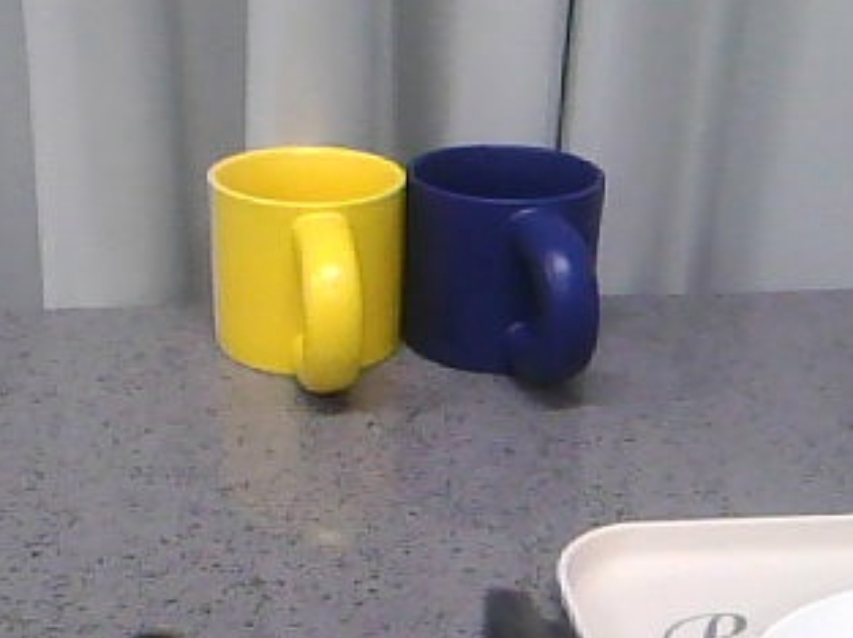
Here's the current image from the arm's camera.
For a person standing opposite the camera and facing it, which side of the blue mug at <500, 293> is the yellow mug at <306, 216> on from their point of view, left or right?
=> right
In a mirrored copy of this image, which would be further left, the blue mug at <500, 293> or the yellow mug at <306, 216>?
=> the blue mug
